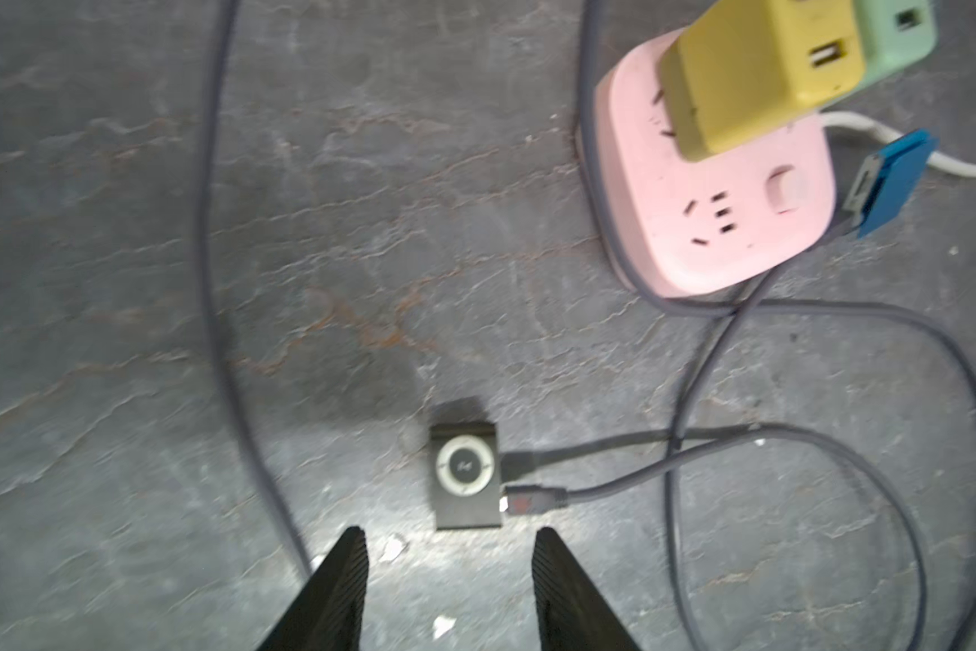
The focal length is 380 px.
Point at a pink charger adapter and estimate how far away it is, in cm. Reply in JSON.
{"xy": [715, 219], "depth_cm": 15.1}
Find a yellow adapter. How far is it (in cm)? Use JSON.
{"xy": [764, 59], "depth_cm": 11.0}
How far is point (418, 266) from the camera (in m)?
0.159
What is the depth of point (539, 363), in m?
0.171
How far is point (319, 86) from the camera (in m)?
0.150
